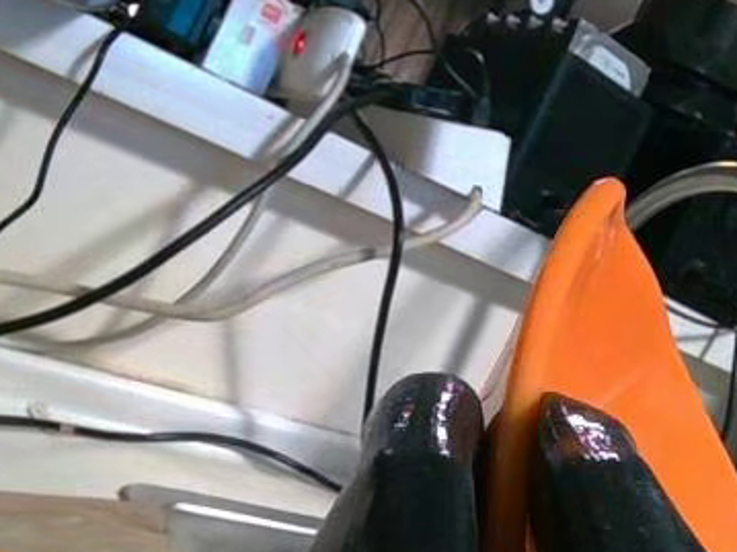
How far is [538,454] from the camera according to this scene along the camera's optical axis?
3.29 inches

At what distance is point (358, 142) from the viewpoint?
21.49 inches

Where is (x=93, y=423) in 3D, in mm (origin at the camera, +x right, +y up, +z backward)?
(-175, -95, -533)

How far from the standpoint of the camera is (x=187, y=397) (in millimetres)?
573

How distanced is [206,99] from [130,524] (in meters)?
0.24

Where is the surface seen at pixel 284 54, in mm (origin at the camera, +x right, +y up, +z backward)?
(-54, 141, -556)

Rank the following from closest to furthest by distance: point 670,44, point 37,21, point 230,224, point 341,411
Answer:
point 37,21 < point 230,224 < point 341,411 < point 670,44

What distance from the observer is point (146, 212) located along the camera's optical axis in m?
0.52

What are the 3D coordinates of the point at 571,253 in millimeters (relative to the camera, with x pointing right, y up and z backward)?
(28, 3, -114)

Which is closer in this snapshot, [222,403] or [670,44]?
[222,403]

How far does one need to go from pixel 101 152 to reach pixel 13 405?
0.528 feet

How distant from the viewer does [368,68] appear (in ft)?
1.88

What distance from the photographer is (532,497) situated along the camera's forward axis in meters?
0.08

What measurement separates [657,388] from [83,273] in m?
0.41

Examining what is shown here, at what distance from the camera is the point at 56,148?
49.0cm

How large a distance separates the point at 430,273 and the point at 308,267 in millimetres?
133

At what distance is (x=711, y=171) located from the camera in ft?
1.71

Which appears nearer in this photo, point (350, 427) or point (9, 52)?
point (9, 52)

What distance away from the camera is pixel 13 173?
0.49 m

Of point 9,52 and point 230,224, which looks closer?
point 9,52

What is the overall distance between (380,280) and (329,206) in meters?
0.07

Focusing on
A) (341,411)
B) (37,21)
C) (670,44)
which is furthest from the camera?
(670,44)

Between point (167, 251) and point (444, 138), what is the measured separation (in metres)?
0.20
